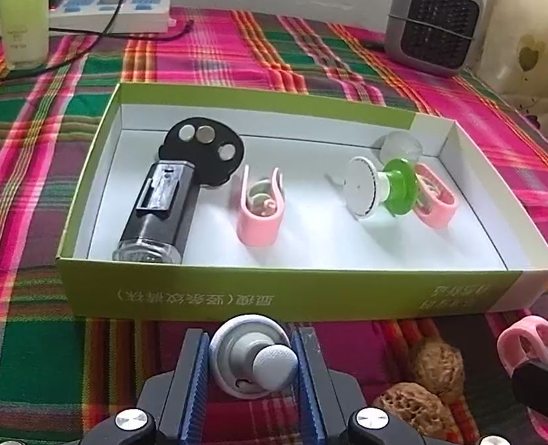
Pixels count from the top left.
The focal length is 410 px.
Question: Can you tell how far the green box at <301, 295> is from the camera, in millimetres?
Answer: 156 mm.

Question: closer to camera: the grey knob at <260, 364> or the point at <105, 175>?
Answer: The grey knob at <260, 364>.

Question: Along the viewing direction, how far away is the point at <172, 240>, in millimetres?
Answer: 164 mm.

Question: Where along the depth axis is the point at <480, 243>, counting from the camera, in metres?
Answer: 0.238 m.

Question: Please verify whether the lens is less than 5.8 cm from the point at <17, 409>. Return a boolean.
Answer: False

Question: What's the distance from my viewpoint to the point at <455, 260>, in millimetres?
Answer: 221 mm.

